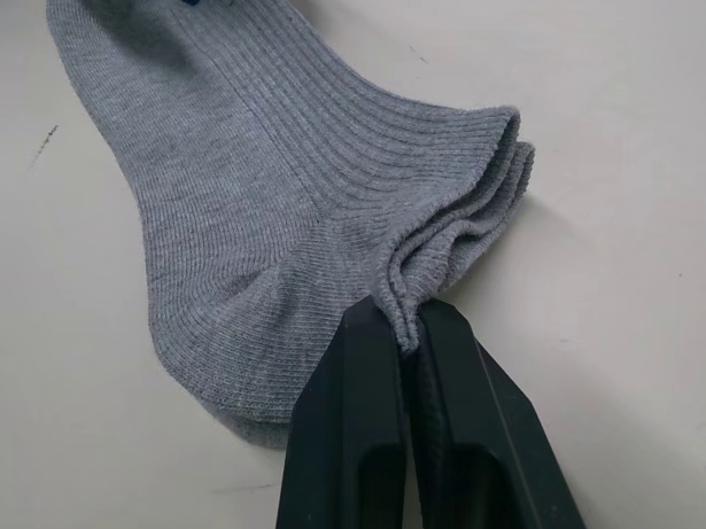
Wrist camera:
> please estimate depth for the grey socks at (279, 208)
4.7 in from the camera.
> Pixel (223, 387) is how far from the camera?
Depth: 3.6 in.
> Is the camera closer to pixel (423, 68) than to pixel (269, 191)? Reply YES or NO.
NO
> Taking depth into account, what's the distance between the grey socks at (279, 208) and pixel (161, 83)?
Around 3.1 in, point to point.
